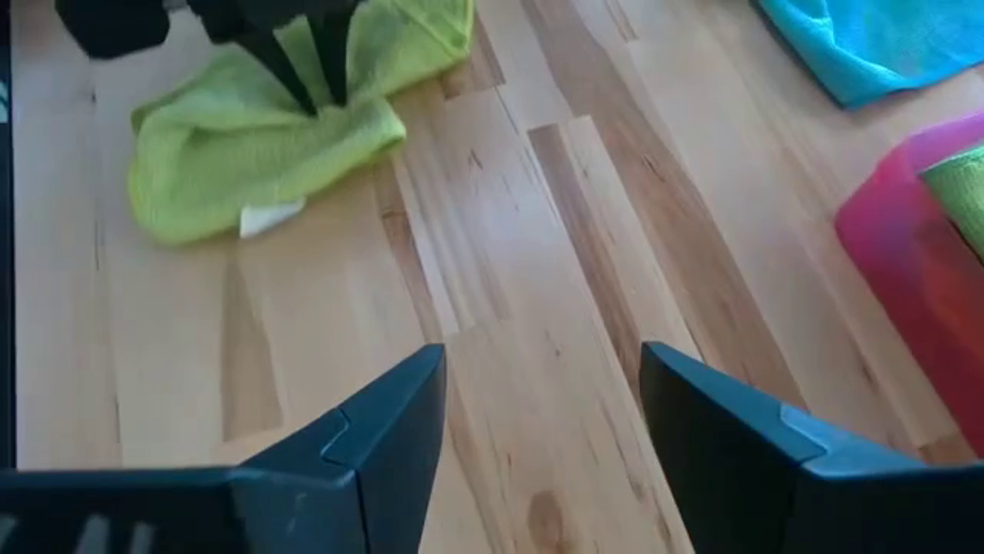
how far sideways is the towel at (x=955, y=177) from the tool tip
Measure in cm. No need to be exact. About 21 centimeters right.
whats the distance gripper tips -> the cloth at (x=237, y=154)
Measure in cm. No need to be exact. My estimate: 28 centimeters.
Question for the scene: gripper goes 9 centimeters ahead in its facing direction — is the towel at (x=955, y=177) still beyond it? (Y/N) Y.
Robot, how far up or down in your own frame do you need to shift to line up with the towel at (x=955, y=177), in cm? No need to be exact. Estimate: 2 centimeters up.
